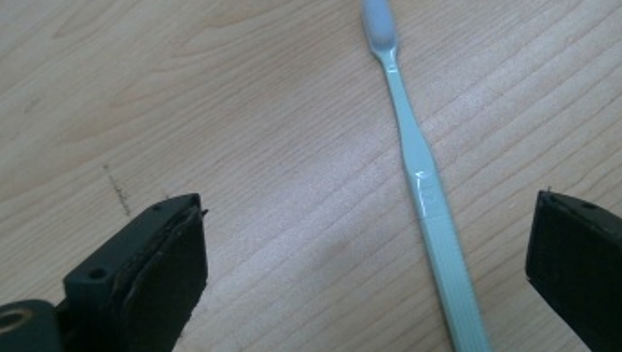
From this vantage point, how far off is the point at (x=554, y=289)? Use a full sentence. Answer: The point at (x=554, y=289) appears at a camera distance of 8.5 centimeters.
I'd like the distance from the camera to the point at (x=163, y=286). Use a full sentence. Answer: Along the camera's viewing axis, the point at (x=163, y=286) is 7.5 centimeters out.
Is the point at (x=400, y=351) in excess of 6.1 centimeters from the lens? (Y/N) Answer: Y.
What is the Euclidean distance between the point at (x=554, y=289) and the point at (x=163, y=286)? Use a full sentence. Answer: The segment joining the point at (x=554, y=289) and the point at (x=163, y=286) has a length of 8.4 centimeters.
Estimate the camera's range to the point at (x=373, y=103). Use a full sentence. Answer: The distance from the camera to the point at (x=373, y=103) is 17.4 centimeters.
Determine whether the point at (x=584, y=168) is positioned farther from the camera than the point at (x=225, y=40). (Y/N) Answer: N.
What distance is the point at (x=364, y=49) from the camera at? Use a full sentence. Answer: In this image, the depth of the point at (x=364, y=49) is roughly 17.9 centimeters.
